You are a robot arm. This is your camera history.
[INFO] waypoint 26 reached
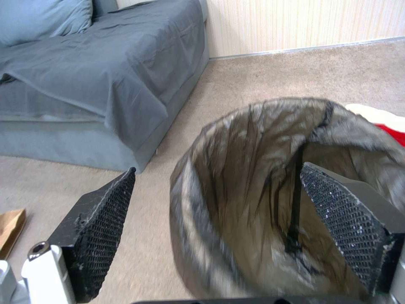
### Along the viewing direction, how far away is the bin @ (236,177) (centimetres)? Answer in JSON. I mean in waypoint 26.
{"answer_cm": 39.3}

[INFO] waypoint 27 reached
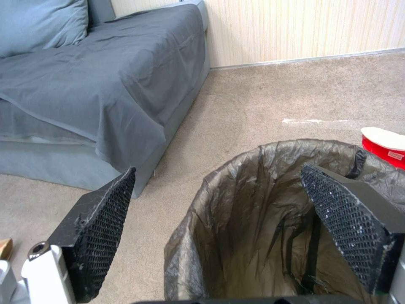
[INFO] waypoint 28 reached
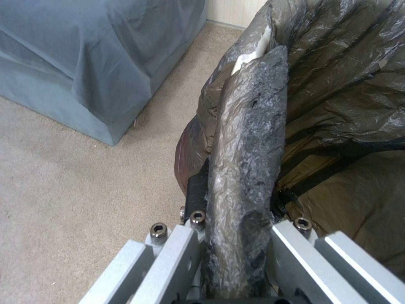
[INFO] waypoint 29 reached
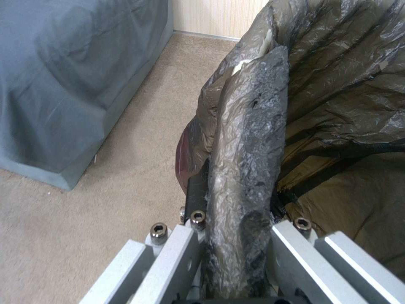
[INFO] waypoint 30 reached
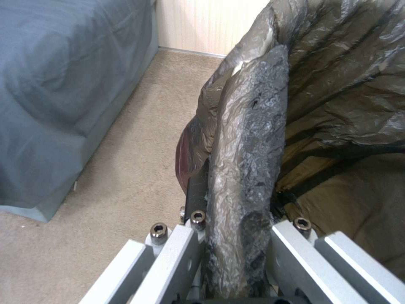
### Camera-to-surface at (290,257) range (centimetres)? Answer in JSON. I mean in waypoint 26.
{"answer_cm": 46.0}

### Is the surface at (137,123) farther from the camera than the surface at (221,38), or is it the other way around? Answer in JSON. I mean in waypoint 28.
{"answer": "surface at (221,38)"}

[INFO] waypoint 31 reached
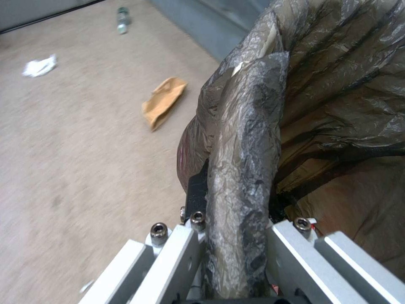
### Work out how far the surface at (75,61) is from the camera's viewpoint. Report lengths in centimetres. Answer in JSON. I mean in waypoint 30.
{"answer_cm": 48.5}

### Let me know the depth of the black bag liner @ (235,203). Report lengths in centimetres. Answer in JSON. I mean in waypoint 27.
{"answer_cm": 30.2}

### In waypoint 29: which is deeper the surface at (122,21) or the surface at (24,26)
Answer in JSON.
{"answer": "surface at (122,21)"}

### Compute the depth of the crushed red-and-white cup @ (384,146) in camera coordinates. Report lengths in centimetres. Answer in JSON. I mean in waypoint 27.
{"answer_cm": 48.9}

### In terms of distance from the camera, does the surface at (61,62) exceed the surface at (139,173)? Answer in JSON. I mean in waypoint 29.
{"answer": false}

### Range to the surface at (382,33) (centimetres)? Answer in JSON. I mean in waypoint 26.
{"answer_cm": 95.0}

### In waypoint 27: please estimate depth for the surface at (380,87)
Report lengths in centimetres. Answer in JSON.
{"answer_cm": 77.0}

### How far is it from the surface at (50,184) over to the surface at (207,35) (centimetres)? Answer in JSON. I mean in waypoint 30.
{"answer_cm": 81.2}

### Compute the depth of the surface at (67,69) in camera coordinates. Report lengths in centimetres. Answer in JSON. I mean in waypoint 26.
{"answer_cm": 61.1}

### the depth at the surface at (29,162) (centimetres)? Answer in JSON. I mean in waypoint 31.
{"answer_cm": 67.2}

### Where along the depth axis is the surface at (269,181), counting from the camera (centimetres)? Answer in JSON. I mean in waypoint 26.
{"answer_cm": 40.7}

